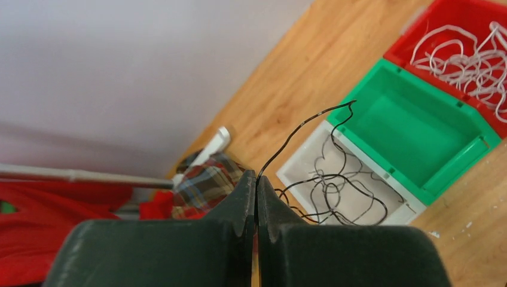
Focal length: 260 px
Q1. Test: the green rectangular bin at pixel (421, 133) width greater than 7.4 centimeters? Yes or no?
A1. Yes.

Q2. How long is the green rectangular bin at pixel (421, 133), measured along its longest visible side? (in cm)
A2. ~18.2 centimeters.

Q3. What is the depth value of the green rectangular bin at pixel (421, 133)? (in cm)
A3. ~39.4 centimeters.

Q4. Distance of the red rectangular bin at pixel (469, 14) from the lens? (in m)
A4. ~0.344 meters.

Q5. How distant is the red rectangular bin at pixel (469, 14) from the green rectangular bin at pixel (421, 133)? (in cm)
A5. ~16.8 centimeters.

